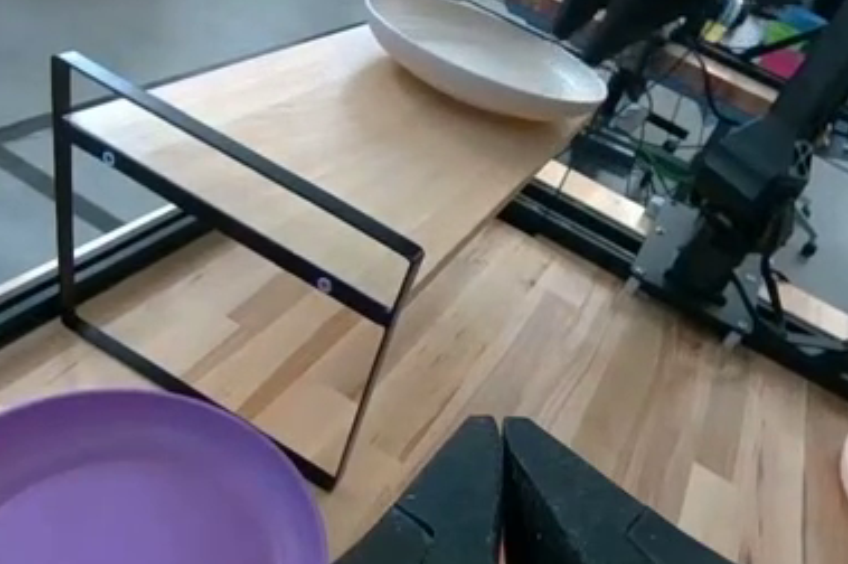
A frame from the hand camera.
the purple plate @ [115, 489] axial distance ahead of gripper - 22.6 centimetres
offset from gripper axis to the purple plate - 18.0 centimetres left and 15.3 centimetres down
